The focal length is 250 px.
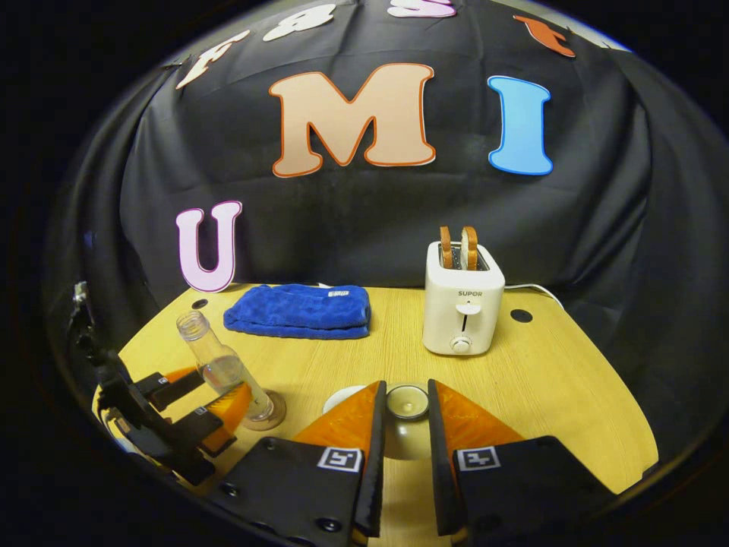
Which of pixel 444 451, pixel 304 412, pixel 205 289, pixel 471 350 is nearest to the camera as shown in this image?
pixel 444 451

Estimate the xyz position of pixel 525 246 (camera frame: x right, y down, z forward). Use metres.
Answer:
(0.396, -0.081, 0.504)

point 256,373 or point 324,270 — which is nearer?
point 256,373

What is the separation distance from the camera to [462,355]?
391 mm

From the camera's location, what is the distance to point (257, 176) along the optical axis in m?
0.56

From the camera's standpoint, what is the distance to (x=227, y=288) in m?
0.71

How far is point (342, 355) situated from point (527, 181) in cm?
59.5

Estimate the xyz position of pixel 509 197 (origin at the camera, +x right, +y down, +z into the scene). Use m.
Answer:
(0.332, -0.211, 0.474)

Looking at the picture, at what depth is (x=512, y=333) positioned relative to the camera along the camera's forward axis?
42.1 centimetres

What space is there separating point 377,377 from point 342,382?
59 millimetres

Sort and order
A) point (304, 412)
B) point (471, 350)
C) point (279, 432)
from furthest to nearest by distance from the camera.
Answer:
point (471, 350) → point (304, 412) → point (279, 432)

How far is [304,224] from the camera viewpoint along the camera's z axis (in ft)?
2.05

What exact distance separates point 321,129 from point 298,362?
0.57 meters

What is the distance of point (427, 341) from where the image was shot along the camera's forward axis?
1.313 feet

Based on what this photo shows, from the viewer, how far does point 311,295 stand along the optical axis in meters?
0.60

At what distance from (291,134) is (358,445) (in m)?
0.64

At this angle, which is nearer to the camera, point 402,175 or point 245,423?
point 245,423

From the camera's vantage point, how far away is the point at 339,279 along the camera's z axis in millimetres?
691

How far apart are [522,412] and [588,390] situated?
0.473ft

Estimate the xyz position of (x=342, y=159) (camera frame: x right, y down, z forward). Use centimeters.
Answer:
(-6.2, -30.2, 51.7)

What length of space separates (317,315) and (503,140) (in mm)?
615

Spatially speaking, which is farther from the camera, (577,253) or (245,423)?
(577,253)

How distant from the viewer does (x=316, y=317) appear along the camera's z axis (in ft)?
1.62
